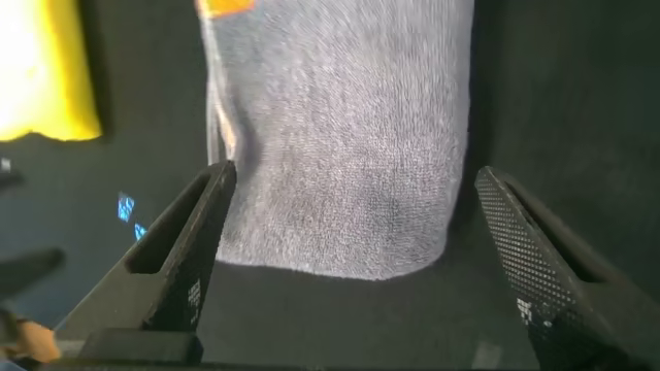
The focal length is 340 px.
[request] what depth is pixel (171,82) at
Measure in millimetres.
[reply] 273 mm
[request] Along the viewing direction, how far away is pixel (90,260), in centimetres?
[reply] 38.2 cm
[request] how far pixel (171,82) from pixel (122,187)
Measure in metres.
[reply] 0.126 m
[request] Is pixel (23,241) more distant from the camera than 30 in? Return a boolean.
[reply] false
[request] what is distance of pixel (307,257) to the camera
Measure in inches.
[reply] 7.4 in
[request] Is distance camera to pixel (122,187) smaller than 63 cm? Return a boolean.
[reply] true
